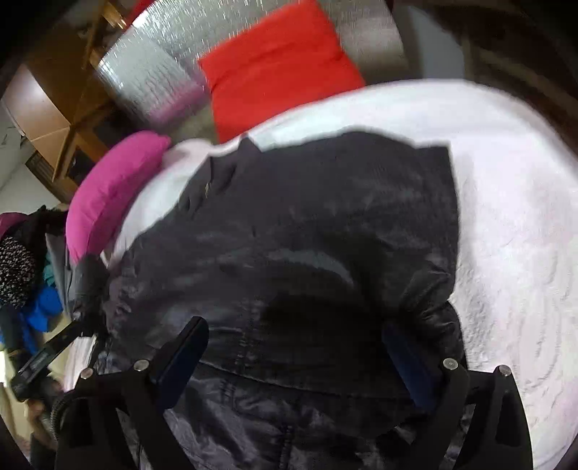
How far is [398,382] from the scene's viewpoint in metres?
0.09

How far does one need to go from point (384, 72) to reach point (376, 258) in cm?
71.5

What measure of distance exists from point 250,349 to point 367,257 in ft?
0.29

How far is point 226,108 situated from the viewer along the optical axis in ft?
1.56

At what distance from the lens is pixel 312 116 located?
32.9cm

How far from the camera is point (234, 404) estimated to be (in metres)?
0.11

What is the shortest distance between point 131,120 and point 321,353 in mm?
1061

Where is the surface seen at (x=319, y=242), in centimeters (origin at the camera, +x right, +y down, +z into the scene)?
(1.7, -0.7, 14.3)

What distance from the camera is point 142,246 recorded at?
13.42 inches

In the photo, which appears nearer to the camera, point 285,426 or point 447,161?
point 285,426

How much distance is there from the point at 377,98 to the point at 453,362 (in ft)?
1.26

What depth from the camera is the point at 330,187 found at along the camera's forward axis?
0.549ft

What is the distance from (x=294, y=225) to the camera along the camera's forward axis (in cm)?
16.6

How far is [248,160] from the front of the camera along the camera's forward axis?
284 millimetres

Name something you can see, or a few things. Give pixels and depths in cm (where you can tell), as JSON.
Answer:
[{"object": "bedspread", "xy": [513, 253]}, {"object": "jacket", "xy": [307, 235], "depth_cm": 15.2}]

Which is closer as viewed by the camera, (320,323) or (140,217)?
(320,323)

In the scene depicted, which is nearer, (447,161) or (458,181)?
(447,161)

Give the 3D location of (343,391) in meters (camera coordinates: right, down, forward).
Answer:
(0.025, 0.069, 0.093)
